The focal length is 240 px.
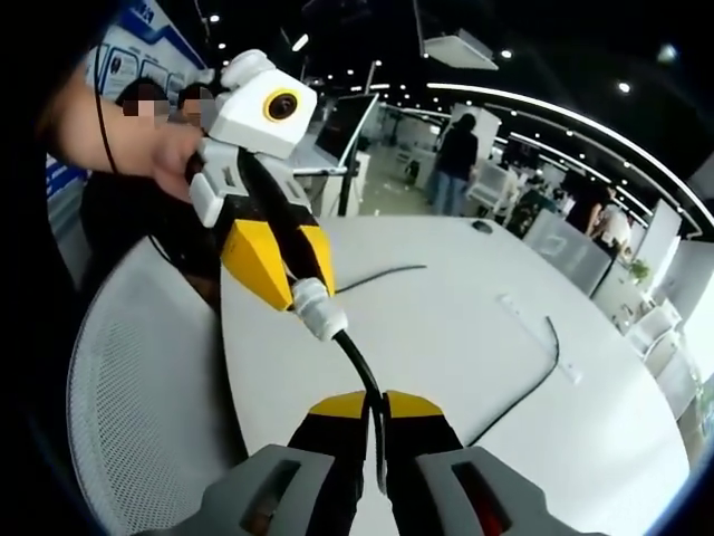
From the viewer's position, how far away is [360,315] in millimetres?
399

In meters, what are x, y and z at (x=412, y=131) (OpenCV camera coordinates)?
(0.976, -3.182, 4.397)

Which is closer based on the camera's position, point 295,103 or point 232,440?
point 295,103

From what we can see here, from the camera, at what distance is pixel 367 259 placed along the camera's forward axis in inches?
21.40

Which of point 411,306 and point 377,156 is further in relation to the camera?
point 377,156

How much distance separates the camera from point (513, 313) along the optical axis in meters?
0.491

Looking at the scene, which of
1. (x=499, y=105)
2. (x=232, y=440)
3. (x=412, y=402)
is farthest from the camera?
(x=499, y=105)

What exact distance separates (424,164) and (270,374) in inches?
169.85

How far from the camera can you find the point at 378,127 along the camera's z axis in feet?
14.604

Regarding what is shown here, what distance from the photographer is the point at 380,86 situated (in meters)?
4.173

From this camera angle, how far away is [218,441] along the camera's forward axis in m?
0.185

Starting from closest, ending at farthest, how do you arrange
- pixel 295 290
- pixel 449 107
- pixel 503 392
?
1. pixel 295 290
2. pixel 503 392
3. pixel 449 107

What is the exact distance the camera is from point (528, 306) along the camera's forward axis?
1.739 feet

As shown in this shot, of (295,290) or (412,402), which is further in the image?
(295,290)

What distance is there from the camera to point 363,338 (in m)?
0.358

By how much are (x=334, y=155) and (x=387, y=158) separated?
436.3cm

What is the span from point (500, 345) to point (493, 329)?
42mm

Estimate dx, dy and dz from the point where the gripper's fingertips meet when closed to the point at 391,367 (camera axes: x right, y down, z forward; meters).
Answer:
(0.030, 0.071, 0.199)

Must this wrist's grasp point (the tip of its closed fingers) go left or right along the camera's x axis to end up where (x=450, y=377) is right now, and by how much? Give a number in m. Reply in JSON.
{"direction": "right", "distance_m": 0.123}

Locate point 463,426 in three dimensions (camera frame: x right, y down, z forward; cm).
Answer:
(13.2, 20.5, 25.9)

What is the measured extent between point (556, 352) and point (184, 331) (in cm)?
72.4

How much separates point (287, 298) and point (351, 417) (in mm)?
62

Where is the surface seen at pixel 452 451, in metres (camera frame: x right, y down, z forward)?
(0.025, 0.052, 0.053)

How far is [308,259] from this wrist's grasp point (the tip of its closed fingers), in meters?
0.081

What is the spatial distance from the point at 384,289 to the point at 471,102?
5812mm

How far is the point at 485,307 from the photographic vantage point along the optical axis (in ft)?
1.601

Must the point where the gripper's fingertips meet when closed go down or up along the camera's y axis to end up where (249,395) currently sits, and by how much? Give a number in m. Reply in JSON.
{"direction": "down", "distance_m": 0.087}
